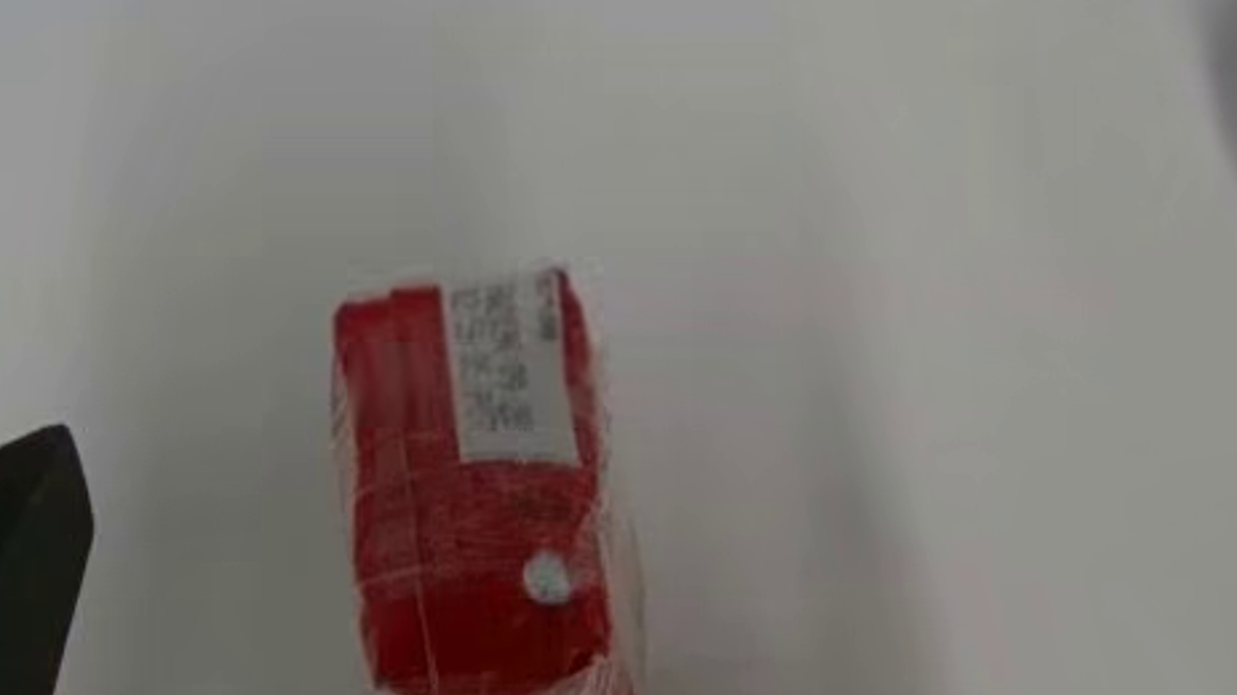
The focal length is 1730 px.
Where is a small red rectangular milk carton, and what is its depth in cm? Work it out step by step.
Location: (466, 396)
Opposite edges: (362, 606), (622, 573)
Size in the image = sqrt((622 - 362)**2 + (606 - 573)**2) = 262 px
True size ~ 2.7 cm
Depth = focal length * true size / size in the image = 1730 * 2.7 / 262 = 17.8 cm
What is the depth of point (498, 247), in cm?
30.2
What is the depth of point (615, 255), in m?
0.301
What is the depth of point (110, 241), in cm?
30.5
